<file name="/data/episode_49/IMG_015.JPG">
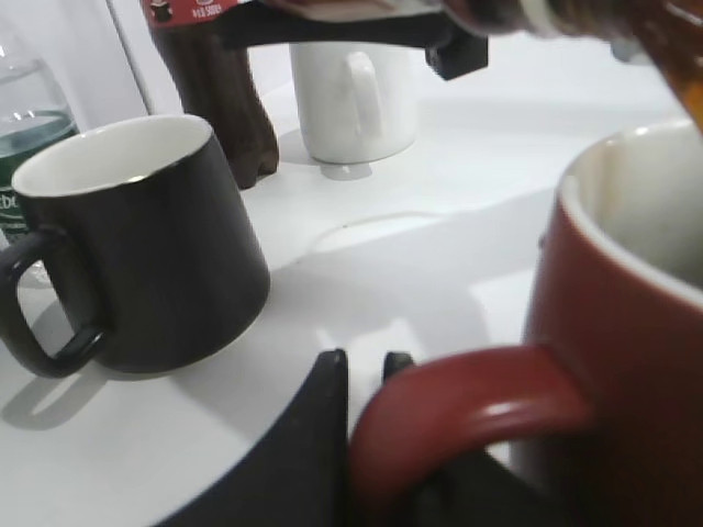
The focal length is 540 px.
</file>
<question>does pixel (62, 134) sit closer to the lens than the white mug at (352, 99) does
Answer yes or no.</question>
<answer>Yes</answer>
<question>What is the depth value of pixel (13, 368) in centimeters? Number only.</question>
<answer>25.2</answer>
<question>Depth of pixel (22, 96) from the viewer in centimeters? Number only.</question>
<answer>27.3</answer>
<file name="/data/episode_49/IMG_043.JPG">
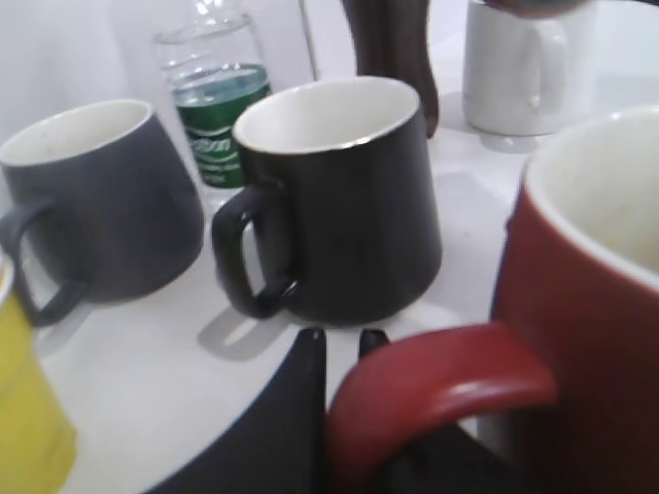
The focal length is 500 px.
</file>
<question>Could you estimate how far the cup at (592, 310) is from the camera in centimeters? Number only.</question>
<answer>6.7</answer>
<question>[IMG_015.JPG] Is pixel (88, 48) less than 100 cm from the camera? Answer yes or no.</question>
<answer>Yes</answer>
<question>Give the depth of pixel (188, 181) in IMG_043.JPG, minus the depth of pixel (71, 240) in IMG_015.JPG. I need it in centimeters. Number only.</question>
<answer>8.2</answer>
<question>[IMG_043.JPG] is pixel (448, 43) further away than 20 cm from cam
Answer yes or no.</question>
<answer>Yes</answer>
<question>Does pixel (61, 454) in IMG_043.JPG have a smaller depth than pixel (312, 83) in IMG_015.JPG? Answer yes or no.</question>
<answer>Yes</answer>
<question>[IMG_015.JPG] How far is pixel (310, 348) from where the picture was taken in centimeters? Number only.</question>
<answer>23.0</answer>
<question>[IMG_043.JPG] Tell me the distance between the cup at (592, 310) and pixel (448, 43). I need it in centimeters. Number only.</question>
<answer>54.2</answer>
